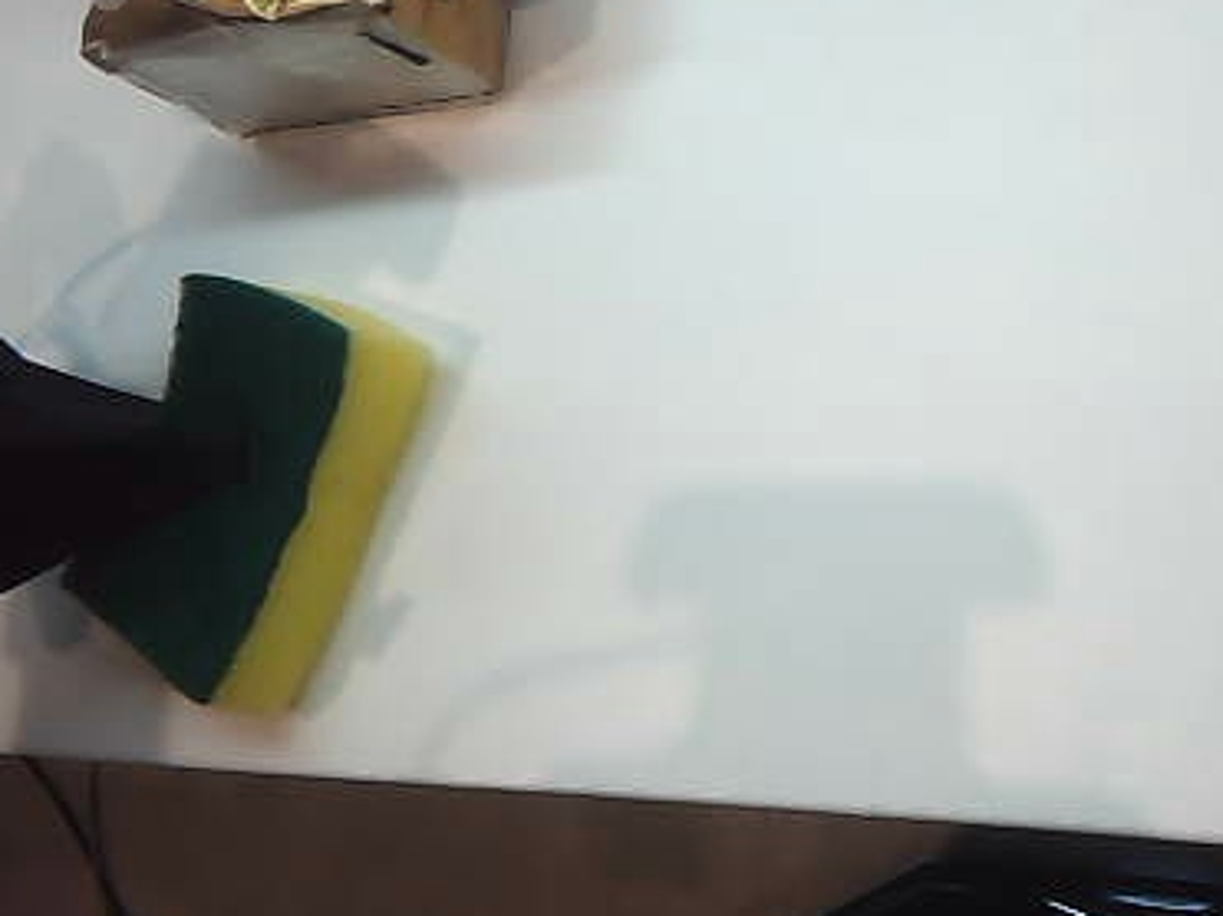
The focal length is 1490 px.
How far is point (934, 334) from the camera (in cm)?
32.4
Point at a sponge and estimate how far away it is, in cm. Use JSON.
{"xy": [229, 591], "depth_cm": 37.7}
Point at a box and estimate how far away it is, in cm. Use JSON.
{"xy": [397, 37], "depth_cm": 35.9}
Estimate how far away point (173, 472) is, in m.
0.39
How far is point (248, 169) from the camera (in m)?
0.43
